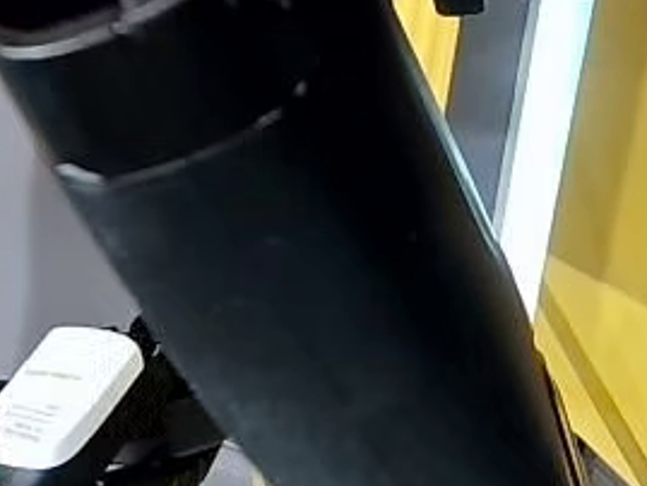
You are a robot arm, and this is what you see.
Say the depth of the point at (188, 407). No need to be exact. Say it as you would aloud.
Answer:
Eighteen inches.
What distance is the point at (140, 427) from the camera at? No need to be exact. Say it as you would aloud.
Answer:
Seventeen inches.
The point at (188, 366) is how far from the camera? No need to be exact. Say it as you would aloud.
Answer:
Three inches.
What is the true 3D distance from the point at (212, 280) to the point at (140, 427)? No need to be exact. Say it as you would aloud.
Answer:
Fifteen inches.
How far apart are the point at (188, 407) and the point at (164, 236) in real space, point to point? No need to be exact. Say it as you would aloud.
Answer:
Sixteen inches.
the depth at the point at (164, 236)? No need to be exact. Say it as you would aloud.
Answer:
Three inches.
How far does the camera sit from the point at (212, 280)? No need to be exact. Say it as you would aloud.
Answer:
Three inches.
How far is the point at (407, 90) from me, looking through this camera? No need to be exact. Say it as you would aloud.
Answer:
Three inches.
